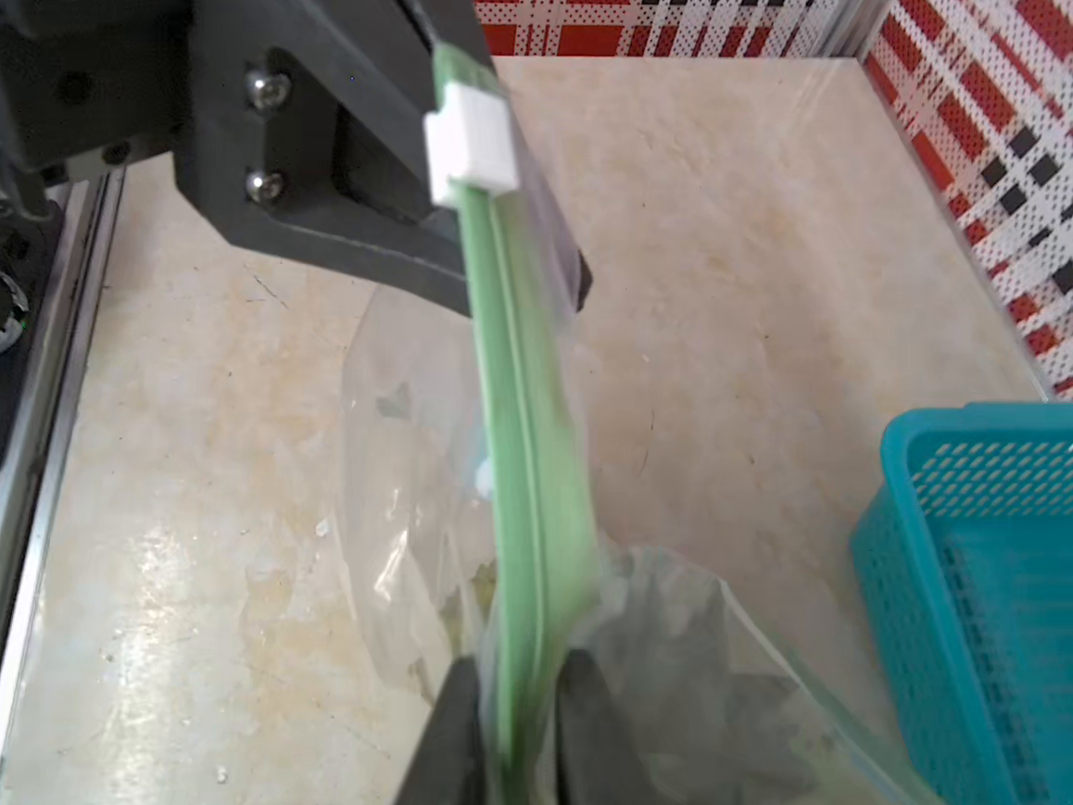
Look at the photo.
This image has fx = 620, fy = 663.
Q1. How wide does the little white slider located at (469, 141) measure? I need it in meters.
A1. Something like 0.013 m.

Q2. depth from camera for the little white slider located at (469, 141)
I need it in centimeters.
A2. Maybe 9.1 cm.

